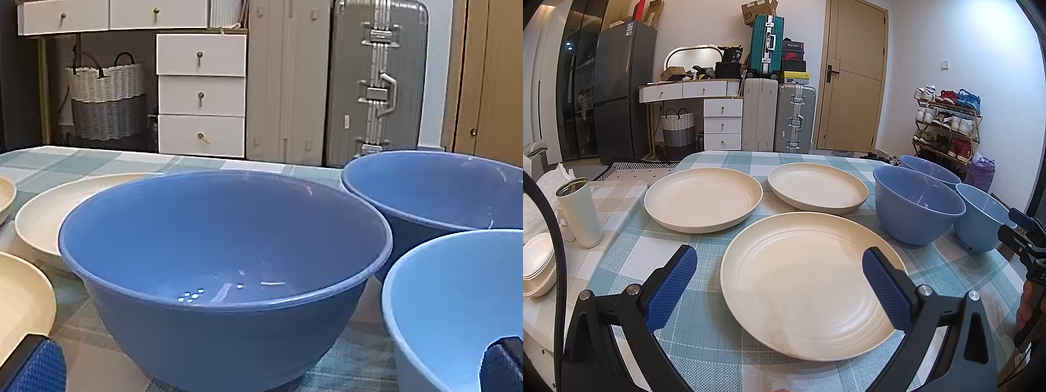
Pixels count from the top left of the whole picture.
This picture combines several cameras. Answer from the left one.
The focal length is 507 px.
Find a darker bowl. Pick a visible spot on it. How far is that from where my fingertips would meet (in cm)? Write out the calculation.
Where the fingertips would meet: at (277, 339), depth ≈ 12.9 cm
Darker bowl: at (226, 274), depth ≈ 36.1 cm
Ahead = object depth - fingertip depth = 36.1 - 12.9 = 23.2 cm
Right of the fingertips ≈ -3.5 cm
Down from the fingertips ≈ 1.7 cm
Distance = √(ahead² + right² + down²) = √(23.2² + (-3.5)² + 1.7²) = 23.5 cm
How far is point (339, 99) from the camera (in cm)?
202.1
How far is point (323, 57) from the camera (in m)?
1.985
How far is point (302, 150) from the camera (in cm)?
211.8
